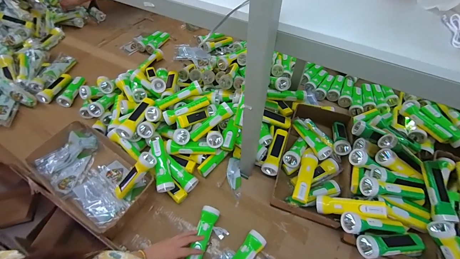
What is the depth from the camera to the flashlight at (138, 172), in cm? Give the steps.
Edge pixels: (152, 154), (118, 198)
True size across the line of sight ≈ 17.7 cm
Apparent size = sqrt((152 - 118)^2 + (198 - 154)^2) = 56 px
Focal length ≈ 220 px
Depth = focal length * true size / apparent size = 220 * 17.7 / 56 = 69.5 cm
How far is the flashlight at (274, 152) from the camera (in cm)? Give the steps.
Edge pixels: (280, 129), (267, 175)
True size across the line of sight ≈ 17.0 cm
Apparent size = sqrt((280 - 267)^2 + (175 - 129)^2) = 48 px
Depth = focal length * true size / apparent size = 220 * 17.0 / 48 = 77.9 cm
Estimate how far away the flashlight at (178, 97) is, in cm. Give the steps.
Edge pixels: (157, 107), (200, 86)
True size across the line of sight ≈ 18.0 cm
Apparent size = sqrt((200 - 157)^2 + (107 - 86)^2) = 48 px
Depth = focal length * true size / apparent size = 220 * 18.0 / 48 = 82.5 cm
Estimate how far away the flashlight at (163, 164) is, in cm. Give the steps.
Edge pixels: (155, 137), (166, 191)
True size across the line of sight ≈ 18.3 cm
Apparent size = sqrt((166 - 155)^2 + (191 - 137)^2) = 55 px
Depth = focal length * true size / apparent size = 220 * 18.3 / 55 = 73.2 cm
